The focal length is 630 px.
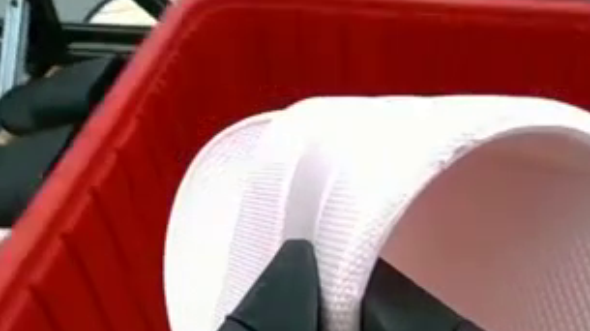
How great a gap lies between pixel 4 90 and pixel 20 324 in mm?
496

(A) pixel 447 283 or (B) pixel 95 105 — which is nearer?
(A) pixel 447 283

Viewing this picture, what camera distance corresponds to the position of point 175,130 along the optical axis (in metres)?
0.438

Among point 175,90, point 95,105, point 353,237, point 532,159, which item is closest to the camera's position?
point 353,237

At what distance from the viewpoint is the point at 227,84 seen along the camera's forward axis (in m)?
0.497

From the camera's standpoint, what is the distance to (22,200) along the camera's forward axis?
1.738 ft

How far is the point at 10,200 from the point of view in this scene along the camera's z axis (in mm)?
533

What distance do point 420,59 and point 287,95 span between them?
110 millimetres

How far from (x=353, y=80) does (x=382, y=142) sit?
385mm

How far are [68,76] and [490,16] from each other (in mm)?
438

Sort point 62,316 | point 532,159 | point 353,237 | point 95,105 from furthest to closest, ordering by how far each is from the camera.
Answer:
point 95,105, point 62,316, point 532,159, point 353,237

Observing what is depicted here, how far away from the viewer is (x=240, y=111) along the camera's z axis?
20.36 inches

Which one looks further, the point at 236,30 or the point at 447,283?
the point at 236,30

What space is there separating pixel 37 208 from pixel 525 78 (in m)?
0.333

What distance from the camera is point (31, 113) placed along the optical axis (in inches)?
25.37

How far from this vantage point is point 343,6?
45.0cm

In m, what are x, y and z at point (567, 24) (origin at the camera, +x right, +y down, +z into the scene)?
(0.179, -0.093, 0.421)

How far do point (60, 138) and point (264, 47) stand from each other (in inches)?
8.61

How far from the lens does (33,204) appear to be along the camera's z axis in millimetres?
312

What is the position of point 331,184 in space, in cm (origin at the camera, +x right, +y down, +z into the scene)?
(0.6, 0.3, 10.6)

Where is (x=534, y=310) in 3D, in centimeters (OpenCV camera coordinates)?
(5.4, 3.3, 14.4)

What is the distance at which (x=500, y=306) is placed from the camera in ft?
0.482

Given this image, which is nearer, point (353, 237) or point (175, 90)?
point (353, 237)
